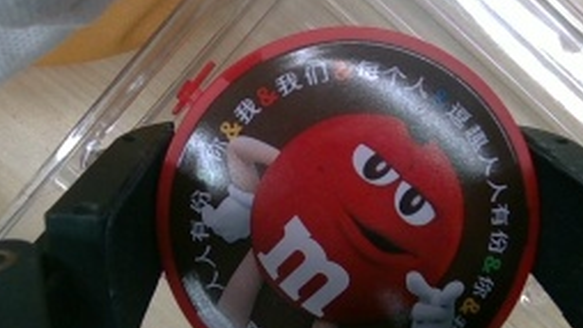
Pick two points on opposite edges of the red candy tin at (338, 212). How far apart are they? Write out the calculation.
Actual span ≈ 5.3 cm
Edge pixels: (159, 212), (535, 212)
Apparent span = 535 - 159 = 376 px
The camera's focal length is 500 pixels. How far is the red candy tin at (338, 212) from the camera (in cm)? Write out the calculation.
Distance from the camera = focal length × actual span / apparent span = 500 × 5.3 / 376 = 7.0 cm
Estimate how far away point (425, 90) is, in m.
0.068
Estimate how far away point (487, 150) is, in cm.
6.8
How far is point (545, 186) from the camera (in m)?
0.077
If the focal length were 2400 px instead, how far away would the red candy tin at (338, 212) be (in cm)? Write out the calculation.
Distance from the camera = focal length × actual span / apparent span = 2400 × 5.3 / 376 = 33.8 cm
